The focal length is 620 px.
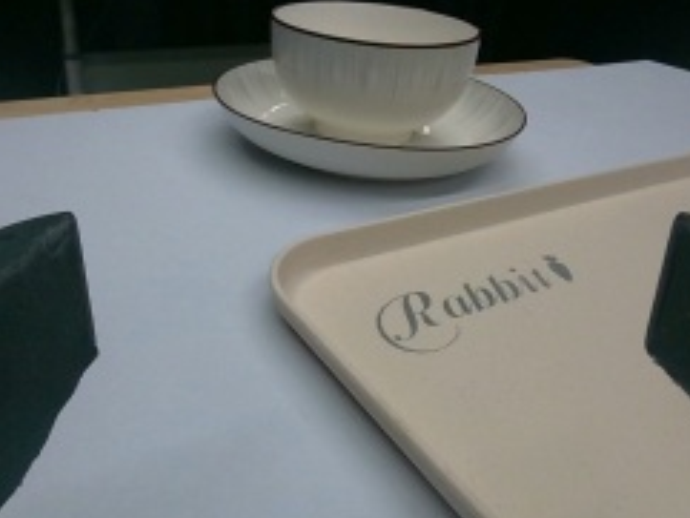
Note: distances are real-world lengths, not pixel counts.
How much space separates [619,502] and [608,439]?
0.073 feet

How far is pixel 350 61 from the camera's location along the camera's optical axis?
29.9cm

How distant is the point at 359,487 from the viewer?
15.7 centimetres

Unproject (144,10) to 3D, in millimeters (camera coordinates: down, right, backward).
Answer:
(-712, -574, -1754)

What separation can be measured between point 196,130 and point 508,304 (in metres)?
0.231

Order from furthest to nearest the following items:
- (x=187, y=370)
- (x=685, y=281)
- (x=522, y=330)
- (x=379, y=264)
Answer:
(x=379, y=264) > (x=522, y=330) > (x=187, y=370) > (x=685, y=281)

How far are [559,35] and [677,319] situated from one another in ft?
4.256

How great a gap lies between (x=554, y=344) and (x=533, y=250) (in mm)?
68

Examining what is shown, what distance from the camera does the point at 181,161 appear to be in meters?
0.333

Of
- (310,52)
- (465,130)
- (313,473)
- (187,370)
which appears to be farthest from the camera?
(465,130)

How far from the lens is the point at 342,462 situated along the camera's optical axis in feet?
0.539

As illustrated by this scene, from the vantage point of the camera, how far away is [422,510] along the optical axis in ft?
0.505

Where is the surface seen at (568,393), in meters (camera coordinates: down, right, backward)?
(0.042, 0.069, -0.194)

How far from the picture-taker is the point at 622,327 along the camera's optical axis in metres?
0.229

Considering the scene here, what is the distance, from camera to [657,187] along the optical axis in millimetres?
357

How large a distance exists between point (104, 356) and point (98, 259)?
5.9 centimetres

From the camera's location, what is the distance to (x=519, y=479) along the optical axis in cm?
16.4

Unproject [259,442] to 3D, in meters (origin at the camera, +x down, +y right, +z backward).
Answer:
(0.050, -0.023, -0.167)

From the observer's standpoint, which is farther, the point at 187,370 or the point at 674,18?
the point at 674,18

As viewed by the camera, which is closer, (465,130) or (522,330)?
(522,330)

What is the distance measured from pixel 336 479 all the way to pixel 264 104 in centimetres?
28.4

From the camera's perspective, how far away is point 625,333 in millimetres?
226

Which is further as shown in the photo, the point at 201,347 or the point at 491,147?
the point at 491,147
